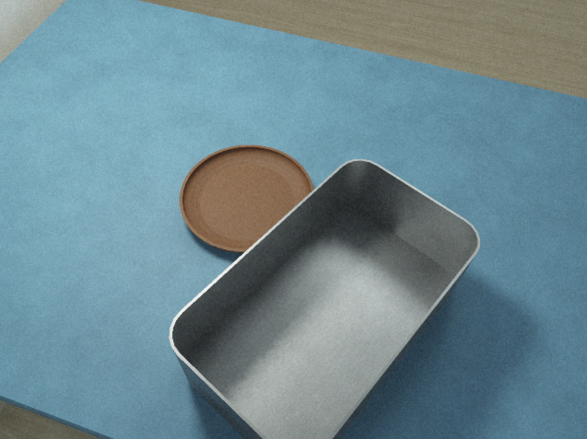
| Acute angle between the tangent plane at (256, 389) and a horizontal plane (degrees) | 0° |
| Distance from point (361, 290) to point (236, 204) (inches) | 7.7 inches |
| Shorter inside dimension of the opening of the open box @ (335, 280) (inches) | 6.7 inches |
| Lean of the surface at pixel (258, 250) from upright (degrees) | 1° |
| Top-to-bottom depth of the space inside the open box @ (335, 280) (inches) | 3.7 inches |
